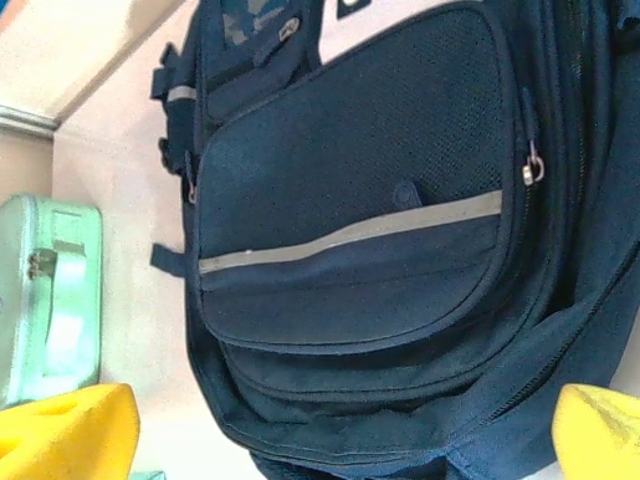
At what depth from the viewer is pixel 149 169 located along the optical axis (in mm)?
574

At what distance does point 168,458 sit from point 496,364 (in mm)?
391

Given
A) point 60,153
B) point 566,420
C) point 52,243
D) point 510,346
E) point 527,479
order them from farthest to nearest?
1. point 60,153
2. point 52,243
3. point 527,479
4. point 510,346
5. point 566,420

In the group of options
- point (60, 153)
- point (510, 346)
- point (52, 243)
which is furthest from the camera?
point (60, 153)

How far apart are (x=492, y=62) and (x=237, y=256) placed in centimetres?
19.1

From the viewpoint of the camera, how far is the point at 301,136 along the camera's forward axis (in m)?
0.290

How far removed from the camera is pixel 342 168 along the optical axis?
0.261 metres

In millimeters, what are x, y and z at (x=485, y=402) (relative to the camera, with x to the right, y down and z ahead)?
(66, 64, 191)

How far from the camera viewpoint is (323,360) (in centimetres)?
26.4

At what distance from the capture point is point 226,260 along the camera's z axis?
0.327 meters

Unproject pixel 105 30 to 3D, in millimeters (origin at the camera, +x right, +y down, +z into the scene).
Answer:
(-284, -277, 651)

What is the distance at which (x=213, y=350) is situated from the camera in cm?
35.1

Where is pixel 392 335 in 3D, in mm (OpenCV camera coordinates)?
(32, 42, 216)

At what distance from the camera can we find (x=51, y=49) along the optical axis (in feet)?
2.216

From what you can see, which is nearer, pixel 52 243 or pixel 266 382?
pixel 266 382

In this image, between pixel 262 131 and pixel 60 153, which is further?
pixel 60 153

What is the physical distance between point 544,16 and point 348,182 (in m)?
0.117

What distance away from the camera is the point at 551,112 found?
0.650 ft

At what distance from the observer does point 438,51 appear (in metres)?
0.227

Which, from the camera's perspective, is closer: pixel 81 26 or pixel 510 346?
pixel 510 346

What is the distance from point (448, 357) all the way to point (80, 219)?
1.798ft

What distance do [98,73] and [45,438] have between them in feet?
2.521
